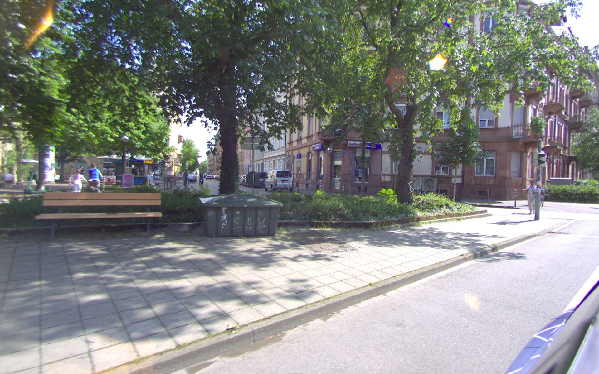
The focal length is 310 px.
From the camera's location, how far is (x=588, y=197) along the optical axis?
25049 millimetres

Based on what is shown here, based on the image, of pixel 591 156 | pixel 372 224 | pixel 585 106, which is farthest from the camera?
pixel 585 106

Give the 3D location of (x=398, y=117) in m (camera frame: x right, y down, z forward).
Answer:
(4.05, -2.47, 12.15)

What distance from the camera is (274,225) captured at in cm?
783

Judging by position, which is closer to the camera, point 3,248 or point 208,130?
point 3,248

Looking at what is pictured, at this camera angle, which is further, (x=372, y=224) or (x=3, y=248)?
(x=372, y=224)

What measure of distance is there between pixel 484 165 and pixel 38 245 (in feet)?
91.9

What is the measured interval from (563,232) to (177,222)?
475 inches

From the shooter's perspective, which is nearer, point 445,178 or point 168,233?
point 168,233

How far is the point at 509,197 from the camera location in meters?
23.9

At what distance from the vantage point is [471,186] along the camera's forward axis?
2504 cm

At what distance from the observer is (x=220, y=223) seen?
21.2 feet

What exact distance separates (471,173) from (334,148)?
36.9 ft

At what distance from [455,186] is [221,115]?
18.4 meters

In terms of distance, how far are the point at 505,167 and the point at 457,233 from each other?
775 inches

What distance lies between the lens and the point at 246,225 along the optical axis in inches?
264

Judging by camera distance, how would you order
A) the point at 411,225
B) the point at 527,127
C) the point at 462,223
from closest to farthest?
1. the point at 411,225
2. the point at 462,223
3. the point at 527,127

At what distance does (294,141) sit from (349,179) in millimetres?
12560

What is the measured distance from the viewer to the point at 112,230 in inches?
255

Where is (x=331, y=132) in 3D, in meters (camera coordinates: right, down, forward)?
(2.56, -3.48, 22.12)

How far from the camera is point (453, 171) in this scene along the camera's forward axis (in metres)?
25.5

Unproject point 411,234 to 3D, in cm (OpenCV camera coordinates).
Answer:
(297, 126, 798)

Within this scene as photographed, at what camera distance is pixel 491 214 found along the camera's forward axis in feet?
44.5
